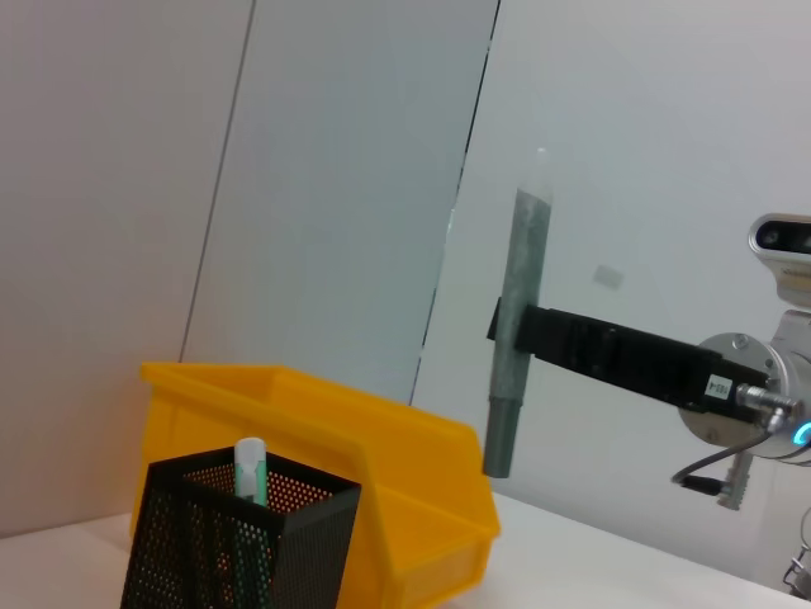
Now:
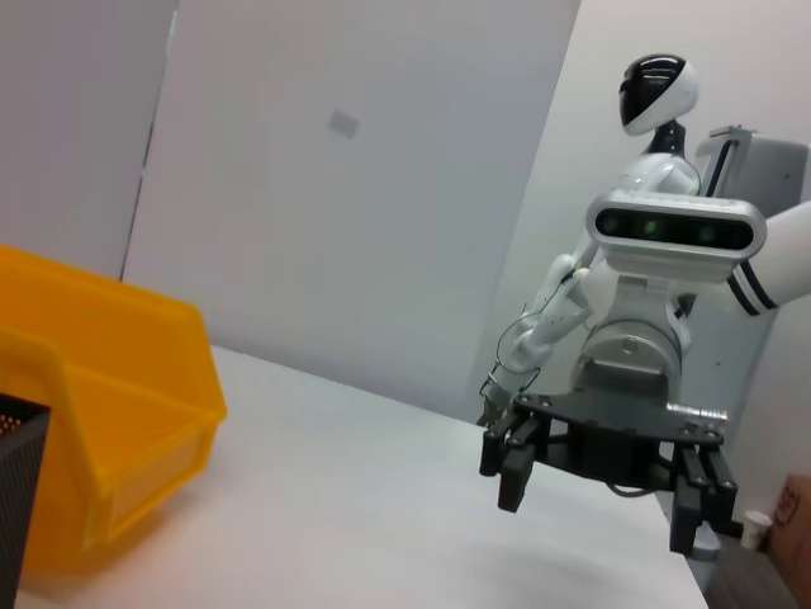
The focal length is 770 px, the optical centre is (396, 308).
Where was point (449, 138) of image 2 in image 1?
[717, 284]
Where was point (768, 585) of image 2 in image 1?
out of view
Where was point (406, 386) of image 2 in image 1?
[686, 542]
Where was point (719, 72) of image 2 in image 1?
out of view
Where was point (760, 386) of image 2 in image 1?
out of view
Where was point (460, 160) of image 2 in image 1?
[732, 305]
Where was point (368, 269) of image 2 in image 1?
[638, 416]
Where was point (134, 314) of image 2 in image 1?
[421, 434]
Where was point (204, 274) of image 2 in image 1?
[478, 421]
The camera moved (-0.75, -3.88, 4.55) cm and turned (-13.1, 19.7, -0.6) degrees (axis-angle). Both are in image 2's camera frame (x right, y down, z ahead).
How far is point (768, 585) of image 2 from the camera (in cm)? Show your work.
Same point in image 1: out of view, so can't triangulate
Depth ≈ 251.5 cm
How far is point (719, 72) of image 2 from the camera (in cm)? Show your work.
Same point in image 1: out of view, so can't triangulate
Depth ≈ 238.1 cm
